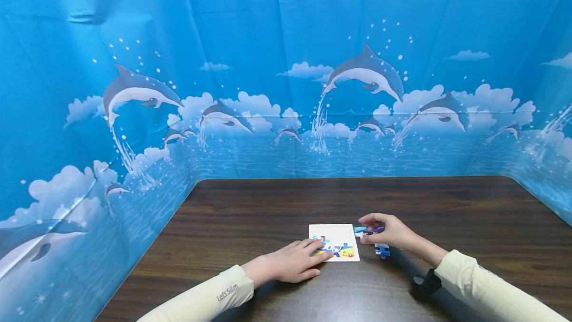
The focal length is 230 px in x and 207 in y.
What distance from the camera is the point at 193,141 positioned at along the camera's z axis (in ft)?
2.413

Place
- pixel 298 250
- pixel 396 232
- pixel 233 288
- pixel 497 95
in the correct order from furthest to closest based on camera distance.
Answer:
1. pixel 497 95
2. pixel 298 250
3. pixel 396 232
4. pixel 233 288

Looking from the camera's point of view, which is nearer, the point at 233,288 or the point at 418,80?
the point at 233,288

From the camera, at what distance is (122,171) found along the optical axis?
536 mm

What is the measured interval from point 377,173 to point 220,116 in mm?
520

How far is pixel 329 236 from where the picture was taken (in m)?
0.538

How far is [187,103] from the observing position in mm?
654

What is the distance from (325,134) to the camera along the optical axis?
64.9 centimetres

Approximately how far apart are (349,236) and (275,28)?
556 millimetres

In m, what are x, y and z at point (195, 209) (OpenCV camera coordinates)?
(-0.272, 0.164, 0.694)

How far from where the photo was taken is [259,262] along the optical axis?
412 mm

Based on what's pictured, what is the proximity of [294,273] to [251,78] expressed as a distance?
0.506m

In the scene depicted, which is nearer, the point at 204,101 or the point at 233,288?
the point at 233,288

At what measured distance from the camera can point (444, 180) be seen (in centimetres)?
67.5

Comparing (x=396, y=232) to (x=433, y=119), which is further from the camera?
(x=433, y=119)

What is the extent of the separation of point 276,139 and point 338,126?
18.6 cm

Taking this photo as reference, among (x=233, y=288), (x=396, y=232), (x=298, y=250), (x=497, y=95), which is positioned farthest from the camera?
(x=497, y=95)

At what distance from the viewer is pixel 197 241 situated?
1.896 ft

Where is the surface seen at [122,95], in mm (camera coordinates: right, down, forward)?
(-365, -164, 525)

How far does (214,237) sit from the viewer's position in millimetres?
585

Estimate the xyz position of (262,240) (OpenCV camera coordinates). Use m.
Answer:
(-0.057, 0.217, 0.553)

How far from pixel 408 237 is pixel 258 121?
48.5 centimetres

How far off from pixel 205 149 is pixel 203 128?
8.6 cm
